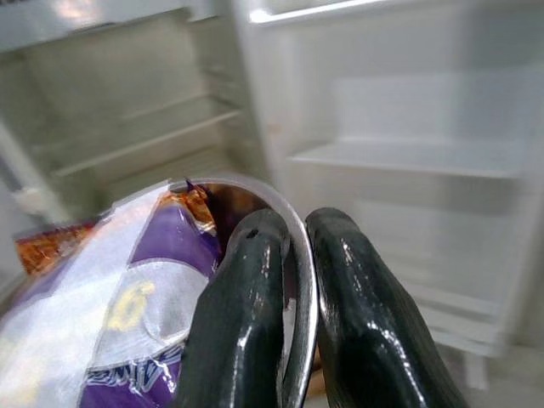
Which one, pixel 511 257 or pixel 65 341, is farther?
pixel 511 257

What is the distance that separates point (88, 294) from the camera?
0.113 meters

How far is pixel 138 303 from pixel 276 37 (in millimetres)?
400

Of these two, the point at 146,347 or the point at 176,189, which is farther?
the point at 176,189

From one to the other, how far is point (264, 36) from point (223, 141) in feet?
1.705

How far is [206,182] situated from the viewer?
152 millimetres

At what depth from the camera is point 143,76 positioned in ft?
2.739

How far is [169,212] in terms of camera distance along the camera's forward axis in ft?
0.435

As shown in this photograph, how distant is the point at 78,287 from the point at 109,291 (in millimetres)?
11

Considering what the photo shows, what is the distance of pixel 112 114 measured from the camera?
2.740ft

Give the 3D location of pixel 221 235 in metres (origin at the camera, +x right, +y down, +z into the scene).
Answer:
(-0.023, 0.016, 0.158)

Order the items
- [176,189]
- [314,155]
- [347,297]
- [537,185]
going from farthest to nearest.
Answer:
[314,155]
[537,185]
[176,189]
[347,297]

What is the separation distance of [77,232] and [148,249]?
4.0cm

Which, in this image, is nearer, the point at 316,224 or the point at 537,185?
the point at 316,224

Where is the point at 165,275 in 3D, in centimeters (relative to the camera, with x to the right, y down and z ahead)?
(-3.6, 2.6, 11.7)

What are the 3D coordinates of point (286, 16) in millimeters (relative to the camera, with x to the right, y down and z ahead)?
(17, -214, 400)

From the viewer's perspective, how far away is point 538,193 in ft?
1.204

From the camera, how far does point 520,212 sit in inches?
15.67

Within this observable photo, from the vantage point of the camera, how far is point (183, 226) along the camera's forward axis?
0.430 ft

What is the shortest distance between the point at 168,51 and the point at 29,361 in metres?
0.853

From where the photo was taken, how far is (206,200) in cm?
15.0

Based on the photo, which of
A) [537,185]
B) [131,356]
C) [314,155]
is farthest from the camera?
[314,155]
